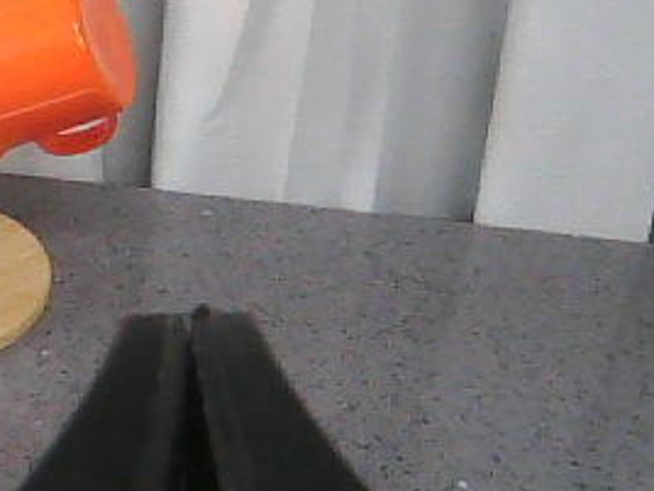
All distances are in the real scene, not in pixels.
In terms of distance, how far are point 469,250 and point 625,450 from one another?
15.6 cm

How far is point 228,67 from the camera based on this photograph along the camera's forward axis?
2.092ft

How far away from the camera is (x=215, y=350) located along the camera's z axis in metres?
0.105

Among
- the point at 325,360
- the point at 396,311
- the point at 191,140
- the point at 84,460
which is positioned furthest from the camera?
the point at 191,140

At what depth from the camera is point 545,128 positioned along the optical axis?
665 mm

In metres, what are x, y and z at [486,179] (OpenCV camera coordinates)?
(0.089, -0.037, 0.689)

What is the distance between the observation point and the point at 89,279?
59.5 centimetres

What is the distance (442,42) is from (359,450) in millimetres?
245

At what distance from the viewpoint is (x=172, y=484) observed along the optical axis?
0.087 m

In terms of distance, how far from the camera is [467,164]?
0.699m

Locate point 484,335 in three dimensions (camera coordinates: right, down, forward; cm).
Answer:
(7.5, 4.3, 60.4)

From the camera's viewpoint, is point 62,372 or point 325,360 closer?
point 62,372

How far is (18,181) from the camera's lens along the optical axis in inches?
26.15

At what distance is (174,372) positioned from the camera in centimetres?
10.0

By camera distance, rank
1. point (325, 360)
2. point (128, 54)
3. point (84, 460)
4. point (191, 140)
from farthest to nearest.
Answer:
point (191, 140) → point (325, 360) → point (128, 54) → point (84, 460)

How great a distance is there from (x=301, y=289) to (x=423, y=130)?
0.130 meters

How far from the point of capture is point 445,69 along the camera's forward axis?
26.34 inches

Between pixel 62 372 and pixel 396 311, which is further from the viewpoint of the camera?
pixel 396 311

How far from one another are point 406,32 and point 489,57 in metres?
0.052

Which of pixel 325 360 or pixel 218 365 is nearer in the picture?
pixel 218 365

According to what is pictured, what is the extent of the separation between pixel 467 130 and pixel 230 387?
1.976ft

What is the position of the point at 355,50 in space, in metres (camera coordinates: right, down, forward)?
(0.016, -0.104, 0.642)

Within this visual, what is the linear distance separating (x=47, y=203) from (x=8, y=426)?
18.0 cm
